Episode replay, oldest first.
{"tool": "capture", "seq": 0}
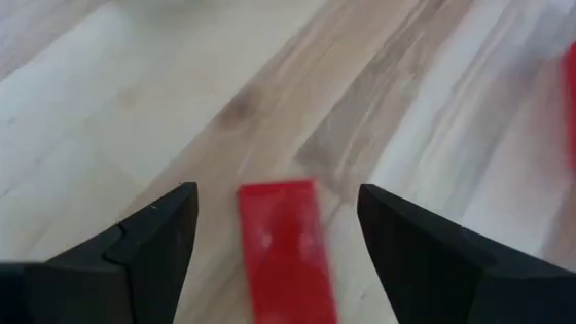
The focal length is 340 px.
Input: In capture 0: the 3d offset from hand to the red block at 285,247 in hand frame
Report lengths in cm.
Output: Right by 0.6 centimetres, down by 4.3 centimetres and forward by 2.9 centimetres.
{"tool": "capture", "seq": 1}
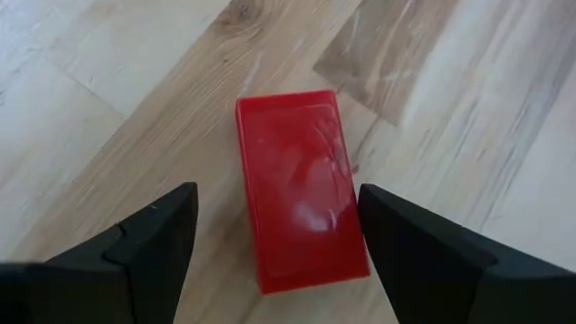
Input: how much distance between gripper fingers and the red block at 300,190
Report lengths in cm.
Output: 0.7 centimetres.
